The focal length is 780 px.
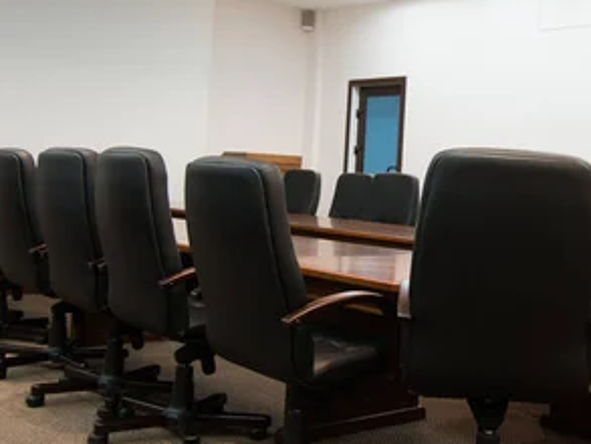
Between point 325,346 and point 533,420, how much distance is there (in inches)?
56.3

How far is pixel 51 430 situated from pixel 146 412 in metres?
0.33

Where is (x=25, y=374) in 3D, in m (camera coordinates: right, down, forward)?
(-1.24, 0.70, 3.93)

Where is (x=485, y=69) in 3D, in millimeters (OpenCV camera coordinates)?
(2068, -1663, 8206)

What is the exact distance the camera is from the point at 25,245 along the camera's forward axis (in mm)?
3640

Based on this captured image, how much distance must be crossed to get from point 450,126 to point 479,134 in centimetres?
43

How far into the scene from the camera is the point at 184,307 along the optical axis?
2714 millimetres

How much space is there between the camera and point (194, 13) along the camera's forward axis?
9495mm

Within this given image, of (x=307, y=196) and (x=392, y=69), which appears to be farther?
(x=392, y=69)

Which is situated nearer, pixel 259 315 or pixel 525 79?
pixel 259 315

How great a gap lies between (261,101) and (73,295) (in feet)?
23.5

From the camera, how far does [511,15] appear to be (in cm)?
789

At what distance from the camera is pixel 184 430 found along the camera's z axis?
2.94 metres

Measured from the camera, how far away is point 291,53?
33.9 feet

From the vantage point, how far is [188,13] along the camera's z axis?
9.46 m

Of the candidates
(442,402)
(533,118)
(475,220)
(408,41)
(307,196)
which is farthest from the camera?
(408,41)

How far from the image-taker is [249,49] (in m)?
9.97

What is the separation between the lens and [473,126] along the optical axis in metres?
8.34

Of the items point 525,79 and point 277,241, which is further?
point 525,79

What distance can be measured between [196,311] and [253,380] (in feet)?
3.42

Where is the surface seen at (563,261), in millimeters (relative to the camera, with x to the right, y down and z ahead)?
(644, 97, 1813)

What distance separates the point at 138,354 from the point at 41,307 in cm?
160

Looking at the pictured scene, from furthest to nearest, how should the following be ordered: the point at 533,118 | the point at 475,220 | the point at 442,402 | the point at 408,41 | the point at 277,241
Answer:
the point at 408,41
the point at 533,118
the point at 442,402
the point at 277,241
the point at 475,220
